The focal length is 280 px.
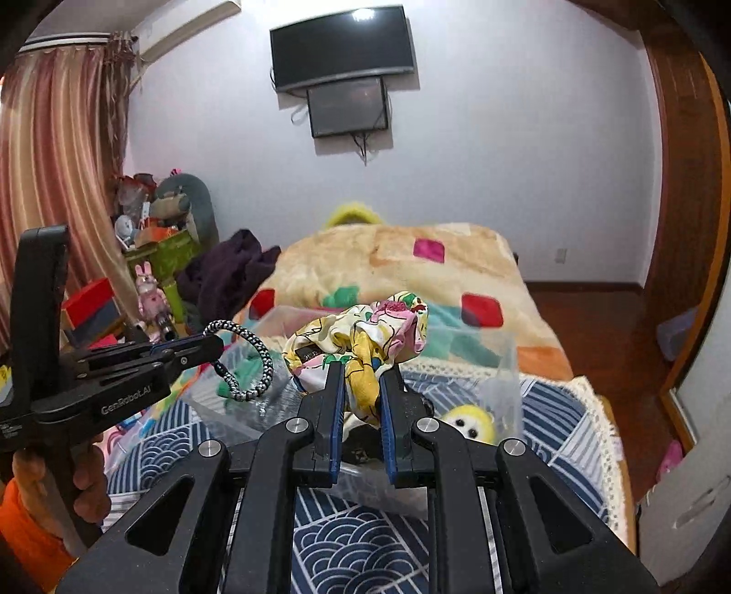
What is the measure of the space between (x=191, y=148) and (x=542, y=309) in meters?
2.376

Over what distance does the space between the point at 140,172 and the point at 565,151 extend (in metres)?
2.645

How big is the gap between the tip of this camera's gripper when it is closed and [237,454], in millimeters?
71

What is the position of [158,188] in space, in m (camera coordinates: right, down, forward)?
(-1.357, -0.787, 1.459)

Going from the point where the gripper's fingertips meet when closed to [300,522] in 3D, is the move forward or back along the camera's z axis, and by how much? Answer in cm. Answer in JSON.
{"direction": "forward", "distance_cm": 3.6}

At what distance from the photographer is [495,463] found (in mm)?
63

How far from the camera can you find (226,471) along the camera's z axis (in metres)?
0.062

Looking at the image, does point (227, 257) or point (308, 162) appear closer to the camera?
point (227, 257)

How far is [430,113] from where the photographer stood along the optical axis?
1.154m

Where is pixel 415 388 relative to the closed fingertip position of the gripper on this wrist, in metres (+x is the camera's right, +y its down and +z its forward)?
(0.060, 0.052, 0.153)

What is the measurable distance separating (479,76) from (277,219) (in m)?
1.407

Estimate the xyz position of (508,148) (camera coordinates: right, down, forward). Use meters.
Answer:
(0.792, -0.812, 1.163)

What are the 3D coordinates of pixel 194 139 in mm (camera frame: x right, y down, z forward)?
(-1028, -1041, 1350)

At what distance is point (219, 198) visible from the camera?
1547mm

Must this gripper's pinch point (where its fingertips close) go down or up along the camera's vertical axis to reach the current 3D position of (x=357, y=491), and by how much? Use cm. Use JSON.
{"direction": "down", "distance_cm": 8.7}

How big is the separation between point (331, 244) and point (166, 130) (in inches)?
65.98

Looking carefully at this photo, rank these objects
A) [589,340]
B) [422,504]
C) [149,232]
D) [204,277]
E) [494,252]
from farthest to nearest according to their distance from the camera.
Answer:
[149,232] → [589,340] → [204,277] → [494,252] → [422,504]

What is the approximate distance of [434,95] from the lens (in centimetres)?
109.6

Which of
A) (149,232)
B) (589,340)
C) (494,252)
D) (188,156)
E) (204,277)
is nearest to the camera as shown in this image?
(494,252)

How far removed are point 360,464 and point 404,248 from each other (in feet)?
2.100

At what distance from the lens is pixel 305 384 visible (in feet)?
0.440

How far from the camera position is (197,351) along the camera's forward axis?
17.3 centimetres

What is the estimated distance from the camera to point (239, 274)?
72.8cm

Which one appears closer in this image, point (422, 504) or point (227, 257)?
point (422, 504)

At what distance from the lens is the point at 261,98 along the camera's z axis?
3.955 ft

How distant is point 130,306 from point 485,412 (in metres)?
1.931

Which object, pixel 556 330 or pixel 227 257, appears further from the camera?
pixel 556 330
